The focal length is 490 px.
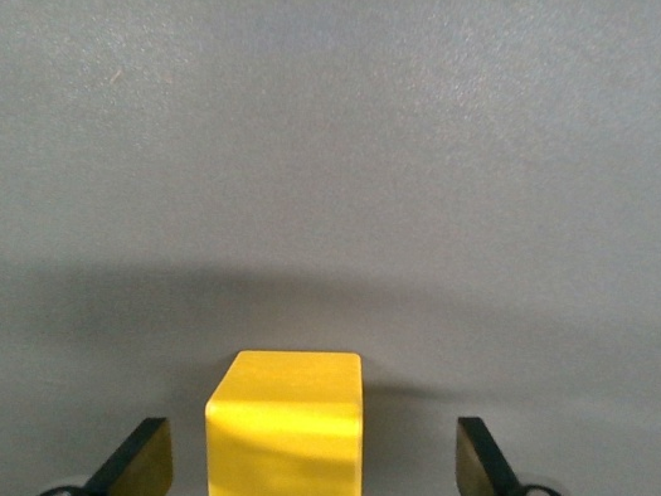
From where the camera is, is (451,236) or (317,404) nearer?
(317,404)

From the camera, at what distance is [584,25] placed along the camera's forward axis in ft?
0.597

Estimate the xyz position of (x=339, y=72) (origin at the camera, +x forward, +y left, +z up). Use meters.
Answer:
(0.186, -0.003, 0.066)

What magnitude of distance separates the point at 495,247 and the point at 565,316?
0.041 metres

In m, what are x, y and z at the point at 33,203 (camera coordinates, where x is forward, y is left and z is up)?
(0.194, 0.118, 0.018)

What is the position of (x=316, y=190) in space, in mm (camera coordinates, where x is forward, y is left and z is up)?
(191, 5, 22)

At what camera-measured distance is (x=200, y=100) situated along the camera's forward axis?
18.8cm

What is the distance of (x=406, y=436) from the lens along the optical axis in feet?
0.661

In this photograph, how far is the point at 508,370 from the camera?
0.197 meters

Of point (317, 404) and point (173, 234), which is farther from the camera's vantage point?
point (173, 234)

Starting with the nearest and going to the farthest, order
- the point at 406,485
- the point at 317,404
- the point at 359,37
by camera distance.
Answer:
the point at 317,404 → the point at 359,37 → the point at 406,485

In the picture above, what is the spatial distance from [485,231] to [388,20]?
0.088m

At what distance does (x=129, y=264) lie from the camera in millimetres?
196

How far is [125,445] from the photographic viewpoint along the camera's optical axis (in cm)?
13.1

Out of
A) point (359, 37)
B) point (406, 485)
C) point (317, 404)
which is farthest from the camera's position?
point (406, 485)

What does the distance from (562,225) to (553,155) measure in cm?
2.8

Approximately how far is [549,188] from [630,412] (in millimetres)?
101

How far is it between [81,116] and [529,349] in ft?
0.656

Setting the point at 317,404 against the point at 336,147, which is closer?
the point at 317,404

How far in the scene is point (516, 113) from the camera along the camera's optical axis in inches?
7.32

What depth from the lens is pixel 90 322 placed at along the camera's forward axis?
199mm

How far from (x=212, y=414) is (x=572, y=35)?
0.185 metres

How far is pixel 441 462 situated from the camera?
0.203 m
